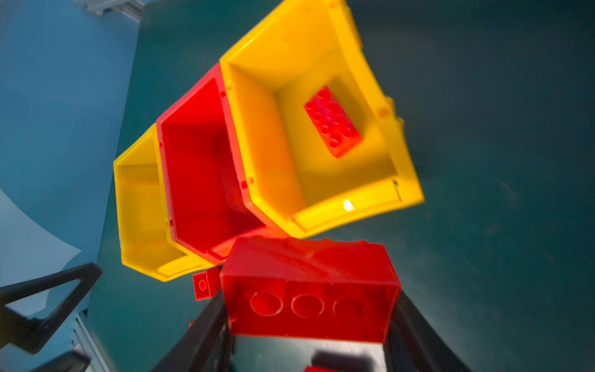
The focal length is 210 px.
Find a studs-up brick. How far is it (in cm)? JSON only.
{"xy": [339, 135], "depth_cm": 19.5}
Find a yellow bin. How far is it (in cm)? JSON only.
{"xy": [300, 191], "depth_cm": 22.7}
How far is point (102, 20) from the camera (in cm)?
44.1
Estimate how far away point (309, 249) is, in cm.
8.5
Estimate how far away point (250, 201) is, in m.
0.168
